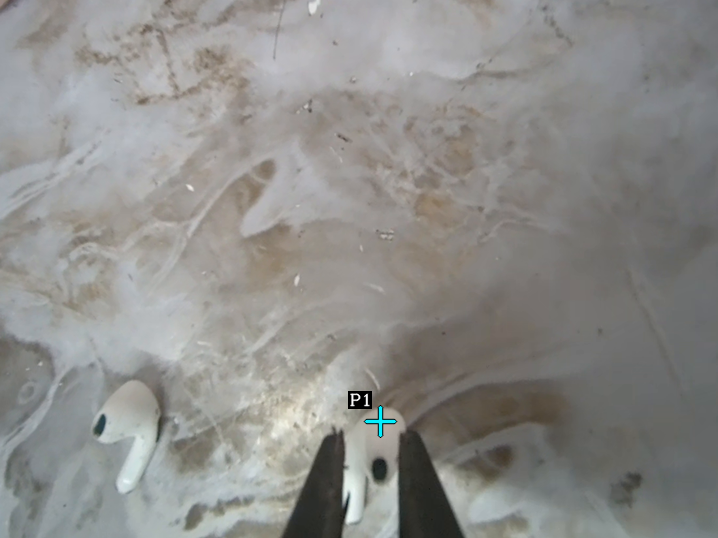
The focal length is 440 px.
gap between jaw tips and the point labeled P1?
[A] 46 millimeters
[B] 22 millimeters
[B] 22 millimeters
